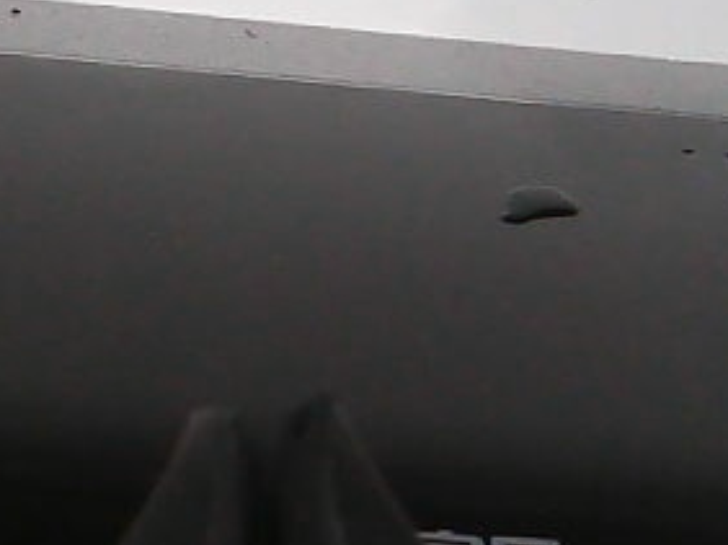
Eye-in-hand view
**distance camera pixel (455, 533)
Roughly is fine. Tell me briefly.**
Close to 26 cm.

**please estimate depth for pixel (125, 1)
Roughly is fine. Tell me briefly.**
Around 56 cm.

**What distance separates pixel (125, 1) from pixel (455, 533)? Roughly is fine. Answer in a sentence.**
I get 37 cm.

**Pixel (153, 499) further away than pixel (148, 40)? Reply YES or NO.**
NO.

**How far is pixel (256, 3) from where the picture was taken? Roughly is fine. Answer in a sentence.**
The depth is 56 cm.

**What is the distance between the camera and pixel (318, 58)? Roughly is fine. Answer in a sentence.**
That's 53 cm.

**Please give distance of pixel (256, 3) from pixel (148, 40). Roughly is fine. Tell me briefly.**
Estimated: 6 cm.

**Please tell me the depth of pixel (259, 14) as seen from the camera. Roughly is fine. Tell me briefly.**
Looks like 57 cm.

